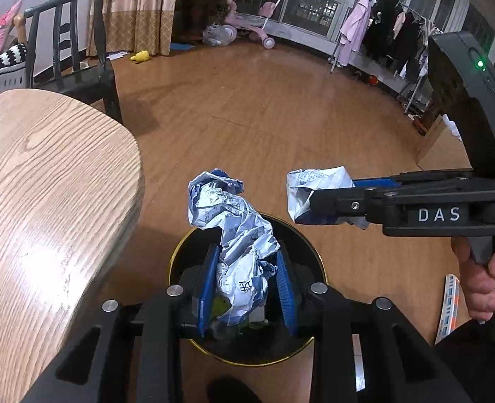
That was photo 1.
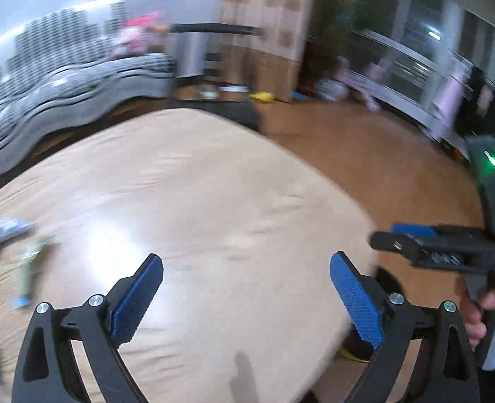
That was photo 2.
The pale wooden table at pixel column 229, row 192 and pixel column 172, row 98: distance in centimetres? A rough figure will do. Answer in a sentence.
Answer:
The straight-line distance between the pale wooden table at pixel column 229, row 192 and pixel column 172, row 98 is 84 cm.
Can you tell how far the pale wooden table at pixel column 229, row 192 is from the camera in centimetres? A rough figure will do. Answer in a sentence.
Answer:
The z-distance from the camera to the pale wooden table at pixel column 229, row 192 is 29 cm.
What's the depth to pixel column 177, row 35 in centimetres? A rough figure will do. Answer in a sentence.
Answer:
The photo places pixel column 177, row 35 at a depth of 77 cm.
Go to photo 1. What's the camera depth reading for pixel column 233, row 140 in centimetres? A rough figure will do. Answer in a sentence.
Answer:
From the lens, pixel column 233, row 140 is about 83 cm away.
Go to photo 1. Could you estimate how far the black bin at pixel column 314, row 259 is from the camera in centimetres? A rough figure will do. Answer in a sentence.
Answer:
The depth of the black bin at pixel column 314, row 259 is 33 cm.
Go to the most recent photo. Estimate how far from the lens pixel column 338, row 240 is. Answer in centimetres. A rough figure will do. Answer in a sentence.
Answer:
The camera is separated from pixel column 338, row 240 by 25 cm.
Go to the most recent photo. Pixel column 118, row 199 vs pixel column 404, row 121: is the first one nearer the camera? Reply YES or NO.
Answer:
YES
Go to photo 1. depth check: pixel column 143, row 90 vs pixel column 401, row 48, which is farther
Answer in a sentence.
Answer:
Measured from the camera, the farther of pixel column 143, row 90 and pixel column 401, row 48 is pixel column 401, row 48.
